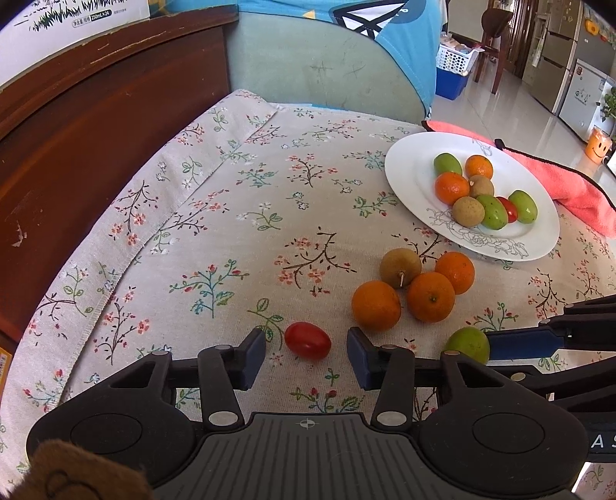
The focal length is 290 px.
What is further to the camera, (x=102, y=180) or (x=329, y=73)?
(x=329, y=73)

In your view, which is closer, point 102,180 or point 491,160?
point 102,180

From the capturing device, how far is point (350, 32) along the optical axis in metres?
0.304

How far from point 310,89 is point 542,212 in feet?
1.211

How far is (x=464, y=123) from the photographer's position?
1194 millimetres

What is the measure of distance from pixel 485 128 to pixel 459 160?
1.319 metres

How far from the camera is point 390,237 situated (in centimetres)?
22.5

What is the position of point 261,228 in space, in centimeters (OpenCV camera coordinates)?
(-3.8, -3.0, 23.0)

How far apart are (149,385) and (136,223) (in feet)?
0.616

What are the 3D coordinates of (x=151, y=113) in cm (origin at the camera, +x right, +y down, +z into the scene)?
(-16.5, -16.0, 23.8)

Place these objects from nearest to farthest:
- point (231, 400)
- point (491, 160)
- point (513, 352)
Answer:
point (231, 400) → point (513, 352) → point (491, 160)

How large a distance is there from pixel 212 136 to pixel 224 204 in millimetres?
114

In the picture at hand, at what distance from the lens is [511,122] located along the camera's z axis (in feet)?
4.449

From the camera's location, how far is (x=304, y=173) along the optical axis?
283 mm

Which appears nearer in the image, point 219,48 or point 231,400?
point 231,400

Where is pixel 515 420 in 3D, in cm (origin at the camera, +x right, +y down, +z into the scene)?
(5.0, 3.8, 4.9)

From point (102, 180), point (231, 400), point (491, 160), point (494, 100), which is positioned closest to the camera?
point (231, 400)

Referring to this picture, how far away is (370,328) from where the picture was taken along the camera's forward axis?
166mm

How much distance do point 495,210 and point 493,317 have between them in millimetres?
98

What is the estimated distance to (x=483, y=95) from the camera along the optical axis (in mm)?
1625

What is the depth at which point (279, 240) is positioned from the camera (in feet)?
0.728

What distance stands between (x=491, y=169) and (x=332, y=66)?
0.272m

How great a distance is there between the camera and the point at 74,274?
0.532 feet
